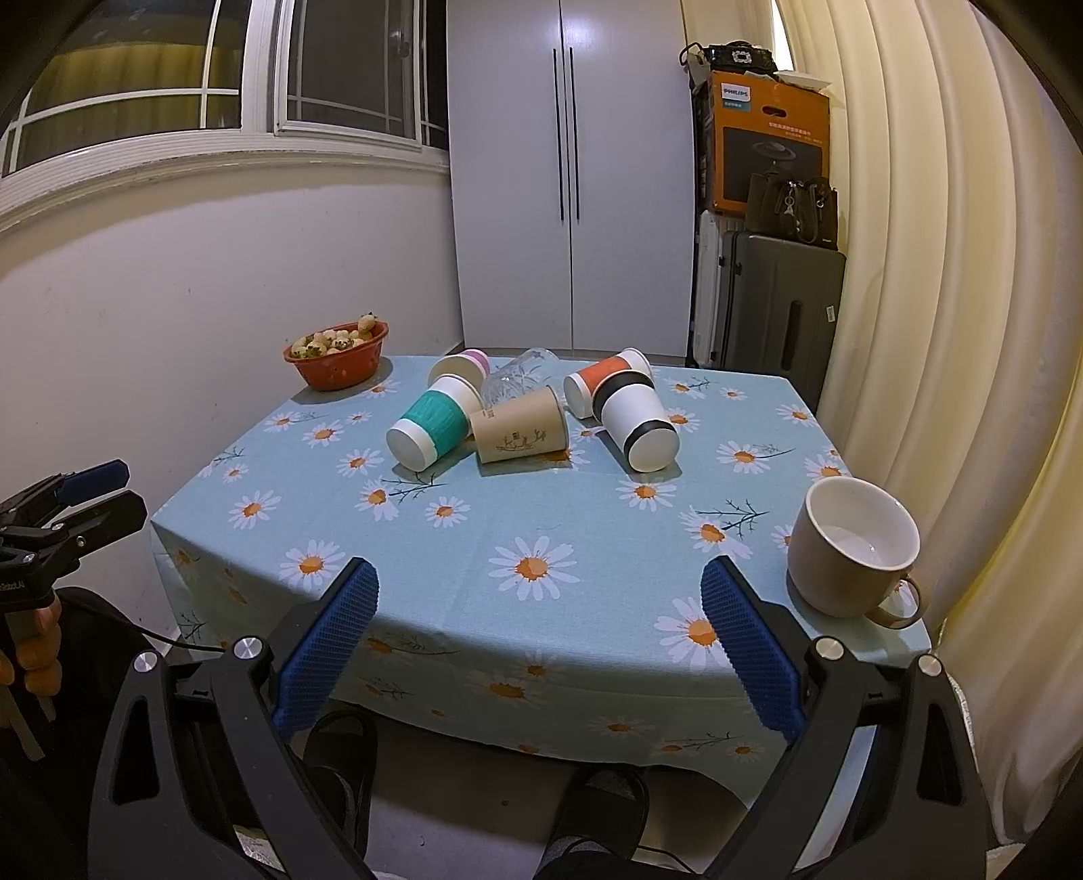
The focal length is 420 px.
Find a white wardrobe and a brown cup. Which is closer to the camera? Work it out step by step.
White wardrobe: at (569, 108), depth ≈ 123.8 cm
Brown cup: at (524, 426), depth ≈ 39.7 cm
Depths: 39.7 < 123.8
Closer to the camera: brown cup
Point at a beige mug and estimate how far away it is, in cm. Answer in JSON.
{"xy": [855, 542], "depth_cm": 26.1}
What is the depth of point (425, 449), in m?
0.391
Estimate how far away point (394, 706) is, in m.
0.376
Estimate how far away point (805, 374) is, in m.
1.115
